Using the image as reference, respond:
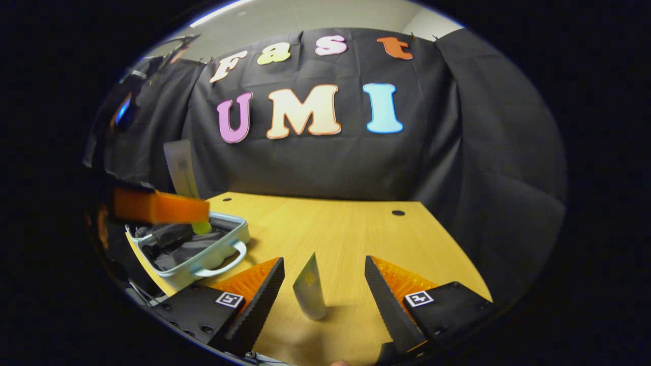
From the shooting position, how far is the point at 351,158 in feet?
2.337

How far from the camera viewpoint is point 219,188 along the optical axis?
2.893 ft

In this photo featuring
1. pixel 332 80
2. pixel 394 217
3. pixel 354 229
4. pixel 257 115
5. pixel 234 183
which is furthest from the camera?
pixel 234 183

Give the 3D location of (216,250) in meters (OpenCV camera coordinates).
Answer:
(-0.244, 0.162, 0.276)

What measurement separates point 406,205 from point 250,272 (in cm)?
70.9

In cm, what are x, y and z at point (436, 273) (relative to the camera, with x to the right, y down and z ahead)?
(25.2, 22.3, 25.1)

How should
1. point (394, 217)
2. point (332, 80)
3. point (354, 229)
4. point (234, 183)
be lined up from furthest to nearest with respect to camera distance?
point (234, 183)
point (332, 80)
point (394, 217)
point (354, 229)

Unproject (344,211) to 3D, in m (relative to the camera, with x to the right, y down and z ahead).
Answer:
(0.075, 0.109, 0.625)

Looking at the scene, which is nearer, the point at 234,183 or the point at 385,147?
the point at 385,147

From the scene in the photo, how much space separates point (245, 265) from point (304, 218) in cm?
29.9

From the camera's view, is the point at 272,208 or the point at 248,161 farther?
the point at 248,161

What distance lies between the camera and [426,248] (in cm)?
35.2

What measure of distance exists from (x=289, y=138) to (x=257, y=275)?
0.727 meters

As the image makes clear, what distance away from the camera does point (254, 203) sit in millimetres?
712

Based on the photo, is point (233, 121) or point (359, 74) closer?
point (359, 74)

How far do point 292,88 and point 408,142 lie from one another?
63.9cm

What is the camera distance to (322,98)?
0.667 metres

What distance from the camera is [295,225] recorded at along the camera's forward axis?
0.517 m

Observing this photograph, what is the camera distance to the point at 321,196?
788mm

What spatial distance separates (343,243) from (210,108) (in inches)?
44.44

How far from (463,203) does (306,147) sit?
33.98 inches

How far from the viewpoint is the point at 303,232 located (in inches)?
18.98
